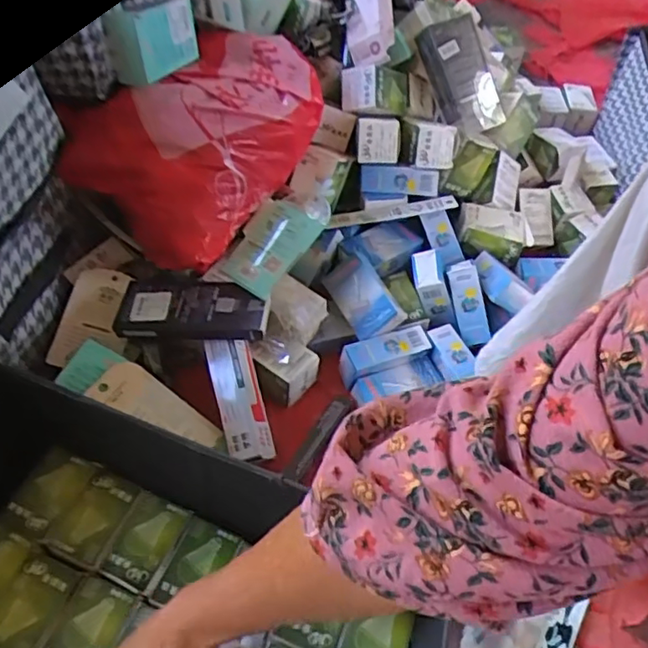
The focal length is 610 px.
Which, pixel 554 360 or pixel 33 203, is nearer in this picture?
pixel 554 360

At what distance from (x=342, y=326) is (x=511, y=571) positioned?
0.512m

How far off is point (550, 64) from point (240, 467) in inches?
43.46

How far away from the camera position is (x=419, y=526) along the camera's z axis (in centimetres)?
25.9

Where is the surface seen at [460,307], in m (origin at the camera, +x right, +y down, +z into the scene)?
(0.164, -0.020, 0.725)

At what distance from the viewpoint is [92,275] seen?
69.6cm

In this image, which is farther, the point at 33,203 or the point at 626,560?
the point at 33,203

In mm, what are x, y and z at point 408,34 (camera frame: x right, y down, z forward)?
(109, -374, 782)

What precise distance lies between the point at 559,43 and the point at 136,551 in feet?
4.137

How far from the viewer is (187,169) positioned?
2.011ft

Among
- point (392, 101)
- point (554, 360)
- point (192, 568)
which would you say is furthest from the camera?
point (392, 101)

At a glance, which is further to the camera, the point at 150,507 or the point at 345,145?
the point at 345,145

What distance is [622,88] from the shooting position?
37.48 inches

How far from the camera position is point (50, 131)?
0.614 meters

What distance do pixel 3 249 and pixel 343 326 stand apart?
1.238ft

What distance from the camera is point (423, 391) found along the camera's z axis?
0.327 metres

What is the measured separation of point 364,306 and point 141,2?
406 mm

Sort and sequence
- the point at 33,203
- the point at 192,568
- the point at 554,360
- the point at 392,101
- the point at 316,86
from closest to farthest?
the point at 554,360 < the point at 192,568 < the point at 33,203 < the point at 316,86 < the point at 392,101

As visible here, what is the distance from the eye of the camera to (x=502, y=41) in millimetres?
1176

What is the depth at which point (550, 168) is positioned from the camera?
87.2 centimetres

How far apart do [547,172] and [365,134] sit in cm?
30.4

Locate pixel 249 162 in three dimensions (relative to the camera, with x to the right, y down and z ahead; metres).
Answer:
(-0.080, -0.173, 0.649)

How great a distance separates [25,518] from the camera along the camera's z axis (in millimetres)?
544
